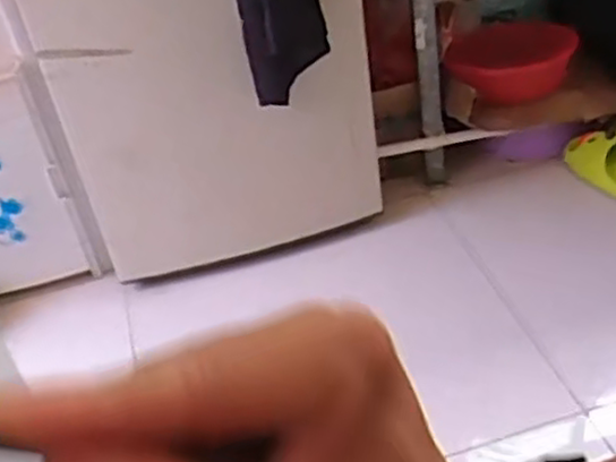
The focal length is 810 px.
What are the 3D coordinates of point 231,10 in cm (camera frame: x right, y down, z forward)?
(-11.1, -32.0, 117.9)

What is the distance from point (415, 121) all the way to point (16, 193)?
69.0 centimetres

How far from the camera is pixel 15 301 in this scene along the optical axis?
1381mm

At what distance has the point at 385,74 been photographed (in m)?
1.399

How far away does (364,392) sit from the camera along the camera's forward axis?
0.651ft

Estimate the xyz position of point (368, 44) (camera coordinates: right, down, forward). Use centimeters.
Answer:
(10.2, -31.4, 135.5)

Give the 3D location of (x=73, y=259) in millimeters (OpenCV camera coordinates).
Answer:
(-406, 50, 1413)

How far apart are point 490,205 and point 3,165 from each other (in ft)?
2.746

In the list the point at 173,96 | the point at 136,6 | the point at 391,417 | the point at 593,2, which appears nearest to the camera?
the point at 391,417

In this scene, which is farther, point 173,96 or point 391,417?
point 173,96

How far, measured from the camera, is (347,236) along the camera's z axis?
1.463 meters

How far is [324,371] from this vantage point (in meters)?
0.198

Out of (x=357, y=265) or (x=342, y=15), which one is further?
(x=357, y=265)

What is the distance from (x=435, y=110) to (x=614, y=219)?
0.372m

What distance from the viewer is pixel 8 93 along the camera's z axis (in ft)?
4.000

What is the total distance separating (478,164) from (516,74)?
0.751 ft

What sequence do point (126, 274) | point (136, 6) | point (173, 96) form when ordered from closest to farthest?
point (136, 6), point (173, 96), point (126, 274)

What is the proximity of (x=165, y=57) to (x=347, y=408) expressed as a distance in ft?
3.527

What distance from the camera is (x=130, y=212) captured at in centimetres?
135.9

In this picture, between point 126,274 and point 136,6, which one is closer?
point 136,6

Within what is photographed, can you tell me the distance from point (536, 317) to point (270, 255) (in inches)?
18.59

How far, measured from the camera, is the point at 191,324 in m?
1.438

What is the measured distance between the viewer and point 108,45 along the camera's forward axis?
1.159m
